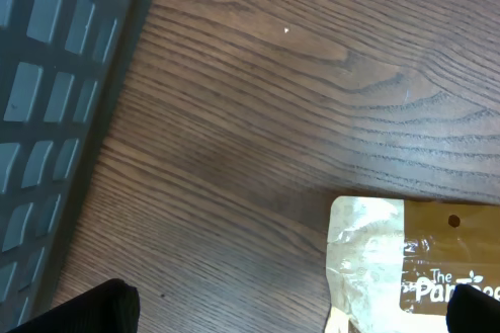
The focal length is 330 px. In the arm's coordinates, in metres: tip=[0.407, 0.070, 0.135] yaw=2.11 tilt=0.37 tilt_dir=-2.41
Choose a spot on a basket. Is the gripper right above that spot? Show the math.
Basket: pixel (34, 132)
Spot straight below the gripper: (301, 211)
Gap right in the picture: about -0.127 m
Gap up in the picture: about 0.050 m
Picture right, in the arm's axes = (cos(yaw), sin(yaw)) = (cos(2.11), sin(2.11)) = (-0.513, 0.858)
Picture up, in the arm's axes = (-sin(yaw), cos(yaw)) = (-0.858, -0.513)
Move = gap right * picture right + gap up * picture up = -0.127 * (-0.513, 0.858) + 0.050 * (-0.858, -0.513) = (0.022, -0.135) m
New position = tip + move = (0.407, 0.070) + (0.022, -0.135) = (0.429, -0.065) m
Length of the move = sqrt(0.022^2 + (-0.135)^2) = 0.137 m
Lined up (within 0.02 m)? 0.137 >= 0.02, so no
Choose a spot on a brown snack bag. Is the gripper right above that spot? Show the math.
Brown snack bag: pixel (440, 273)
Spot straight below the gripper: (301, 211)
Gap right in the picture: about 0.083 m
Gap up in the picture: about -0.027 m
Picture right, in the arm's axes = (cos(yaw), sin(yaw)) = (cos(2.11), sin(2.11)) = (-0.513, 0.858)
Picture up, in the arm's axes = (-sin(yaw), cos(yaw)) = (-0.858, -0.513)
Move = gap right * picture right + gap up * picture up = 0.083 * (-0.513, 0.858) + (-0.027) * (-0.858, -0.513) = (-0.019, 0.085) m
New position = tip + move = (0.407, 0.070) + (-0.019, 0.085) = (0.388, 0.155) m
Length of the move = sqrt((-0.019)^2 + 0.085^2) = 0.087 m
Lined up (within 0.02 m)? 0.087 >= 0.02, so no
